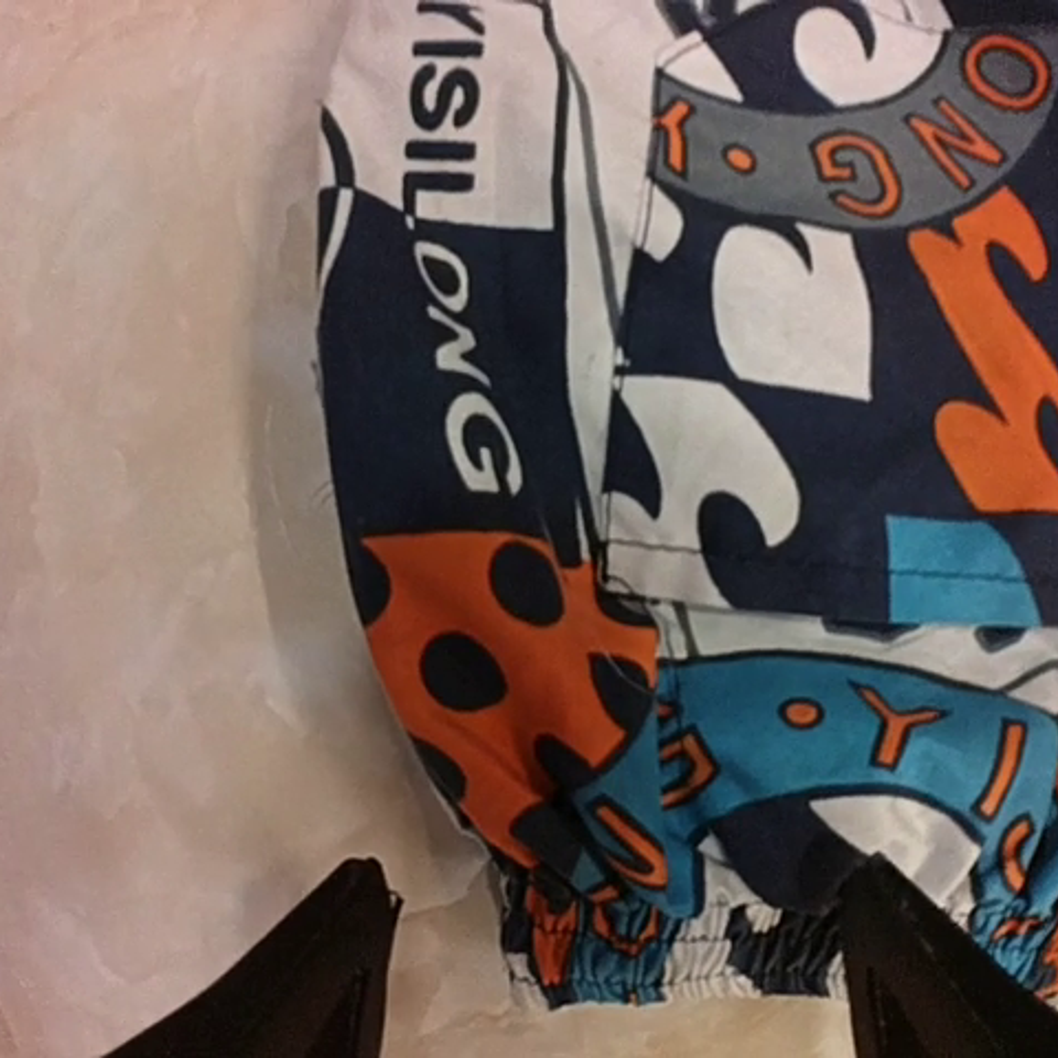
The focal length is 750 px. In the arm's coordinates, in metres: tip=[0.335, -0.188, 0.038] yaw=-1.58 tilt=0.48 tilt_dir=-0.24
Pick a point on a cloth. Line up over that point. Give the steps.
Cloth: at (823, 375)
Spot straight below the gripper: (605, 861)
Offset right in the picture ≈ 0.035 m
Offset up in the picture ≈ 0.076 m
Picture right, in the arm's axes = (cos(yaw), sin(yaw)) = (cos(-1.58), sin(-1.58)) = (-0.009, -1.000)
Picture up, in the arm's axes = (-sin(yaw), cos(yaw)) = (1.000, -0.009)
Move = offset right × picture right + offset up × picture up = 0.035 × (-0.009, -1.000) + 0.076 × (1.000, -0.009) = (0.076, -0.036) m
Goal = tip + move = (0.335, -0.188) + (0.076, -0.036) = (0.411, -0.224) m
Length of the move = √(0.076² + (-0.036)²) = 0.084 m
Lined up before moving (within 0.02 m)? 0.084 ≥ 0.02, so no
